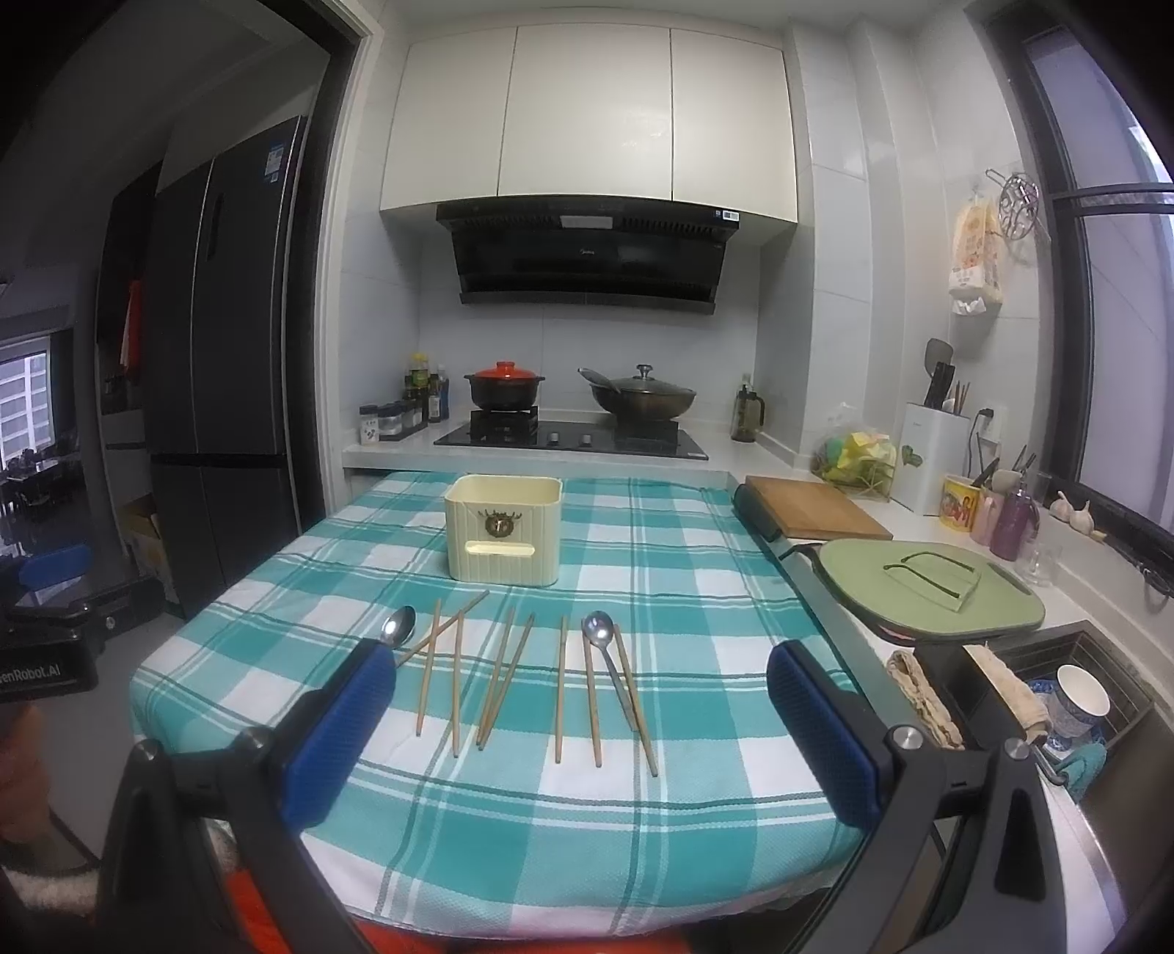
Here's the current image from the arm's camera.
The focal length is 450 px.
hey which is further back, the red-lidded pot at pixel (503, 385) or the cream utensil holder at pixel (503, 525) The red-lidded pot sits farther back.
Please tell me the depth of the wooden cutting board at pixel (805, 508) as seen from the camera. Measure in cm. The camera is 76.5 cm from the wooden cutting board at pixel (805, 508).
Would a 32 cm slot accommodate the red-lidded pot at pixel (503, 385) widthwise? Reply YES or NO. YES
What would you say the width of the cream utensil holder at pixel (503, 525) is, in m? Roughly 0.159 m.
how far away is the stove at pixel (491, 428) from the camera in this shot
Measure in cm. Roughly 133.4 cm from the viewpoint.
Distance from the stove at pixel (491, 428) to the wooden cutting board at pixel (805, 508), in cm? Just about 92.3 cm.
